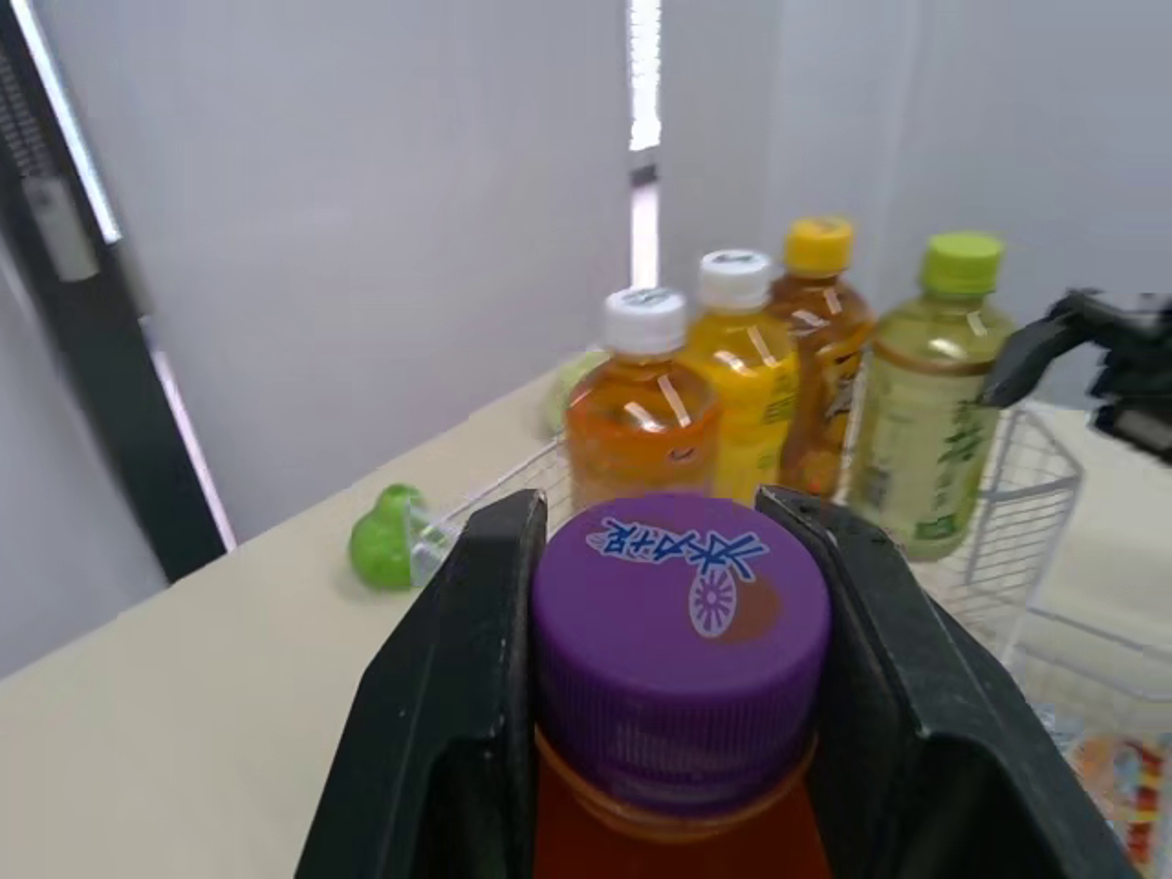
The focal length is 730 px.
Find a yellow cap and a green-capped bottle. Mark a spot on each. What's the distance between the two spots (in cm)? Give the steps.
Yellow cap: pixel (819, 242), depth ≈ 31.5 cm
Green-capped bottle: pixel (925, 434), depth ≈ 31.3 cm
Difference in the image plane ≈ 9.5 cm
Depth difference = 31.5 - 31.3 = 0.2 cm
Total distance = sqrt(difference in the image plane^2 + depth difference^2) = sqrt(9.5^2 + 0.2^2) = 9.5 cm
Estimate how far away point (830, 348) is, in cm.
33.1
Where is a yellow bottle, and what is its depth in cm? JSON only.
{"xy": [738, 347], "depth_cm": 29.7}
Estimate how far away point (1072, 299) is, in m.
0.278
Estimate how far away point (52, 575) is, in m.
0.667
